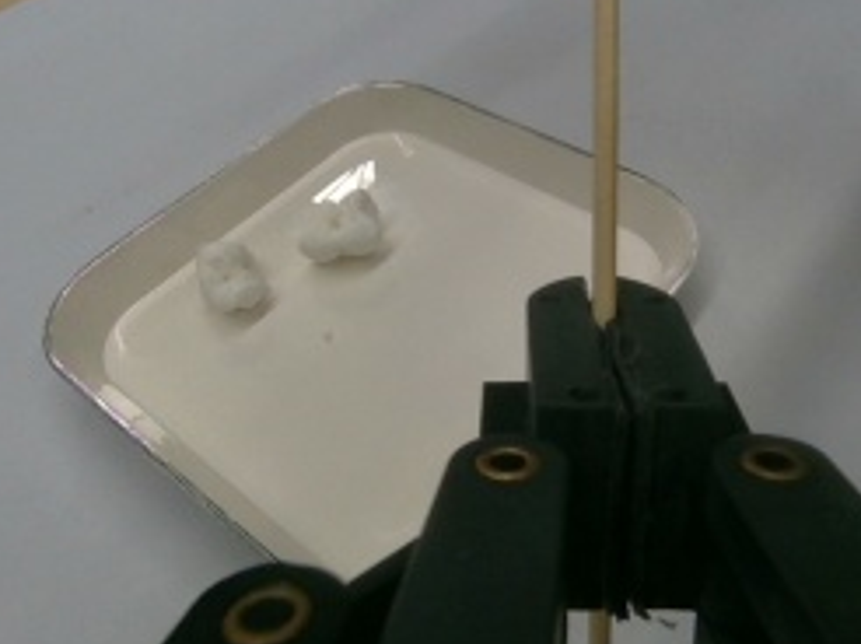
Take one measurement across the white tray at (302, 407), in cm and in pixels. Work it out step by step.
Real size ≈ 15.1 cm
Edges: (182, 482), (482, 112)
Size in pixels = √((482 - 182)² + (482 - 112)²) = 476 px
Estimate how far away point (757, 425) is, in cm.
19.8
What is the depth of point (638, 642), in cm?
16.6
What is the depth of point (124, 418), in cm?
20.7
